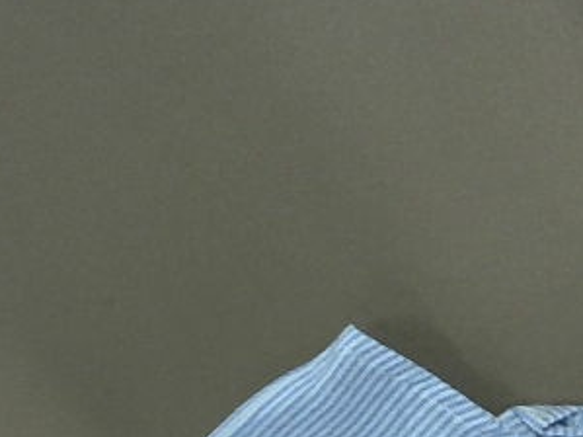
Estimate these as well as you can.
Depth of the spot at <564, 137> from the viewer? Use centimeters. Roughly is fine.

The depth is 23 cm.

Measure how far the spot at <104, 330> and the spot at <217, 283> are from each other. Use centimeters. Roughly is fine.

Straight line: 4 cm.

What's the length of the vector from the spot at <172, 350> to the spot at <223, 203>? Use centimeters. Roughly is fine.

Around 4 cm, point to point.

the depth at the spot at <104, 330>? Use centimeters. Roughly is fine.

26 cm or so.

